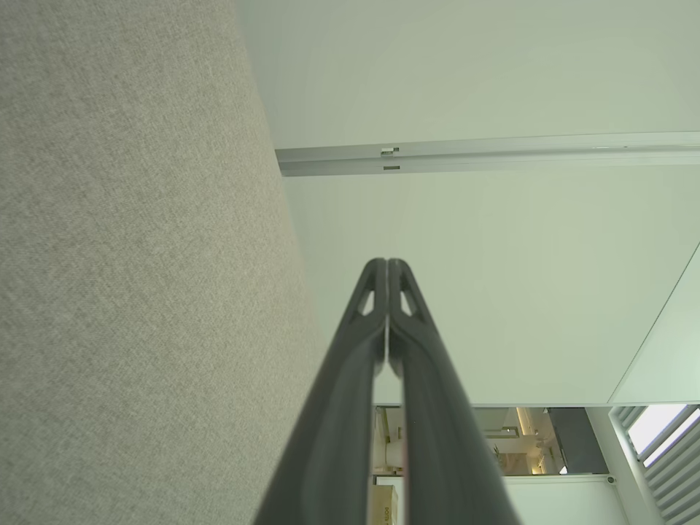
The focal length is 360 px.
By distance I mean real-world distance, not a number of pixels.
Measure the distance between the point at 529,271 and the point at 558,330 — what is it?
0.247 metres

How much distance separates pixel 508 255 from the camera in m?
0.814

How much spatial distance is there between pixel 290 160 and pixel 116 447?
0.646m

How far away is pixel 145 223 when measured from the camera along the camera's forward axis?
198 mm

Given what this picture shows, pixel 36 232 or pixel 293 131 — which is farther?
pixel 293 131

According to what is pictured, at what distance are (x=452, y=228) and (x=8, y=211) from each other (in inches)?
29.88

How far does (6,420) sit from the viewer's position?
0.440ft

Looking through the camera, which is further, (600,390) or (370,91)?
(600,390)

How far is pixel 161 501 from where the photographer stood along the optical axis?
21.5 centimetres

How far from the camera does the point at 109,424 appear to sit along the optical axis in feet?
0.586

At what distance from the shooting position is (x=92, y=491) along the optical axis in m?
0.170

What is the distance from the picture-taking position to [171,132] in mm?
217

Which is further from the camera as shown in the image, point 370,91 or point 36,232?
point 370,91

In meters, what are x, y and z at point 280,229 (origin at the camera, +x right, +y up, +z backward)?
(-0.077, 0.037, -0.401)

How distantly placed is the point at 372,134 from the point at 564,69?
1.143 feet

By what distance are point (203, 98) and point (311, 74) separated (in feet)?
1.468

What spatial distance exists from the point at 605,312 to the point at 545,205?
386 millimetres

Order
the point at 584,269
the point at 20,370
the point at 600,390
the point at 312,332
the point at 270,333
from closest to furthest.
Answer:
the point at 20,370 < the point at 270,333 < the point at 312,332 < the point at 584,269 < the point at 600,390

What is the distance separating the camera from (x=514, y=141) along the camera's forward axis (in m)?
0.638

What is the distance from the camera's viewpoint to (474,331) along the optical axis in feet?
3.283

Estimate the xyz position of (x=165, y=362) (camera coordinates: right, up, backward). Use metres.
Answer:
(-0.108, -0.058, -0.215)

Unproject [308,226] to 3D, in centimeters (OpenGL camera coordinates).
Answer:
(-9.9, 8.6, -85.6)

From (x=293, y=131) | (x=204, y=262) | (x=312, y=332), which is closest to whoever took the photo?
(x=204, y=262)
